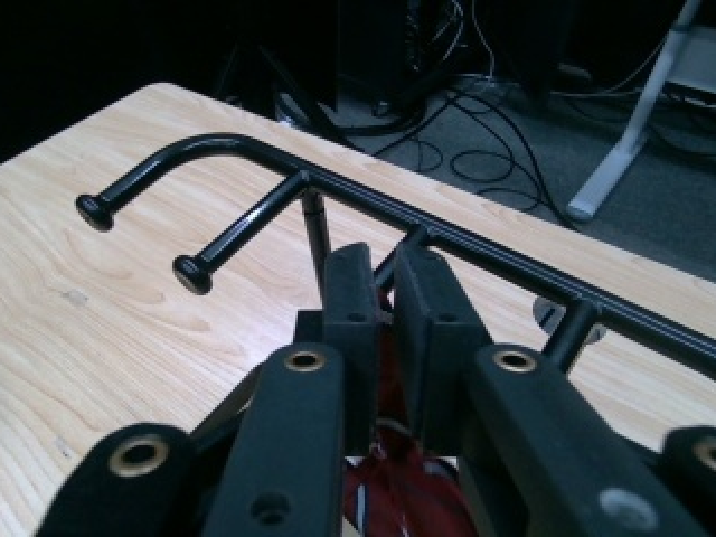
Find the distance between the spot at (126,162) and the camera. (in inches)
19.3
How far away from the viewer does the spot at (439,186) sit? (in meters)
0.447
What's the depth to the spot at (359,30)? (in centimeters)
149.3
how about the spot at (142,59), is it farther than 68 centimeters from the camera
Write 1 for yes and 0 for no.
1
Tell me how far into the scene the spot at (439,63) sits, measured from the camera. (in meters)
1.697
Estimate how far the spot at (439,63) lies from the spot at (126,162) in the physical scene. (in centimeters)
144.6
